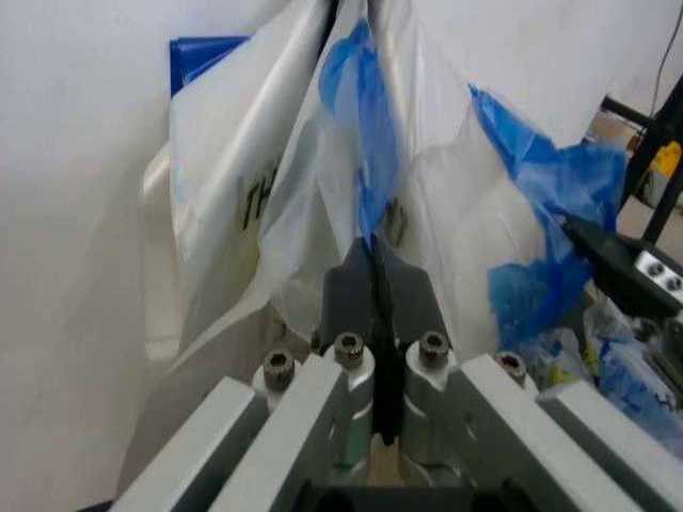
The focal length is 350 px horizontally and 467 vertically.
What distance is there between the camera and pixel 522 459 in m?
0.06

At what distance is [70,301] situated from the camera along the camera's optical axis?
0.30m

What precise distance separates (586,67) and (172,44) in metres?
0.54

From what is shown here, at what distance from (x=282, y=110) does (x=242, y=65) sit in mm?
35

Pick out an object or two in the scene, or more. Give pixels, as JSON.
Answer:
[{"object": "bag", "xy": [299, 203]}]

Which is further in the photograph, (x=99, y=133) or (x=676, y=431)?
(x=676, y=431)

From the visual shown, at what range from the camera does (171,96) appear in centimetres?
26.9

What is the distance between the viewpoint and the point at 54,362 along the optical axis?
32.1 centimetres

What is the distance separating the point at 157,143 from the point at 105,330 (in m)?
0.15

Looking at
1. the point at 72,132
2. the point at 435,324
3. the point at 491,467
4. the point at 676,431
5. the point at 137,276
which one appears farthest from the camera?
the point at 676,431

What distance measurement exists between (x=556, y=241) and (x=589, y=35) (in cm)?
40.1

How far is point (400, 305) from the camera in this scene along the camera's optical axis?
10.0 cm

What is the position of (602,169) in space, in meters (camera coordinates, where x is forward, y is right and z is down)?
(0.195, 0.152, -0.039)

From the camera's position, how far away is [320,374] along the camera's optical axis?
76mm

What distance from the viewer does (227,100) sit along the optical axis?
23.6 cm

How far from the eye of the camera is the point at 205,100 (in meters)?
0.24

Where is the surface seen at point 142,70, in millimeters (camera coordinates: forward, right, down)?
(253, -145, -105)

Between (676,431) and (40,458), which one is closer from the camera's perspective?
(40,458)
